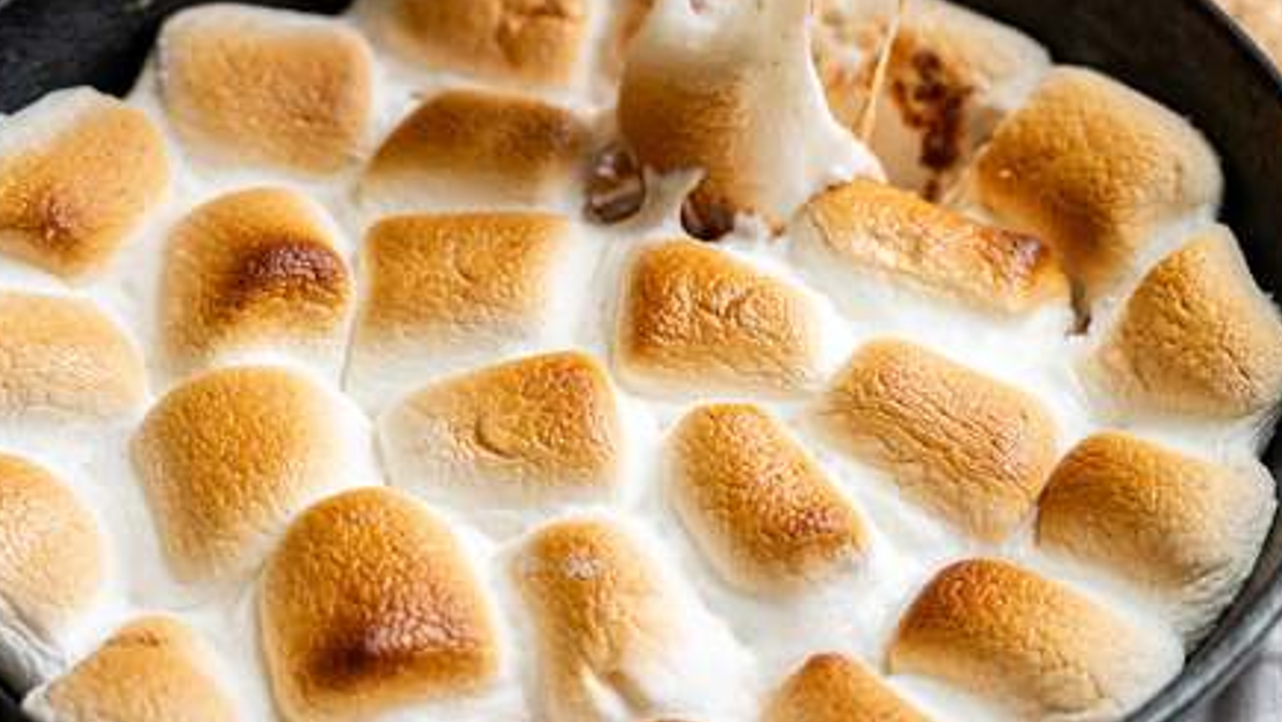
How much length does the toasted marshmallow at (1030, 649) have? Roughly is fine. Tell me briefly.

Roughly 35 mm.

